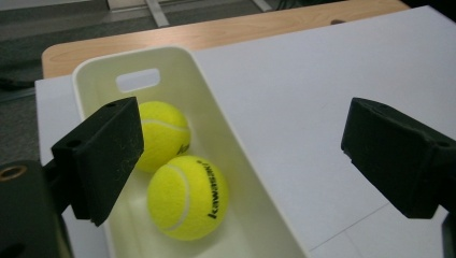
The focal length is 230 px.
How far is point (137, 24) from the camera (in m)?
1.494
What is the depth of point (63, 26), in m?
1.391
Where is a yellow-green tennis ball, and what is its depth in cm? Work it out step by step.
Position in the image: (187, 190)
Edge pixels: (187, 156), (187, 240)
Size in pixels = 240 - 156 = 84 px
Physical size ≈ 6.5 cm
Depth = focal length × physical size / size in pixels = 230 × 6.5 / 84 = 17.8 cm
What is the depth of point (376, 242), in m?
0.227
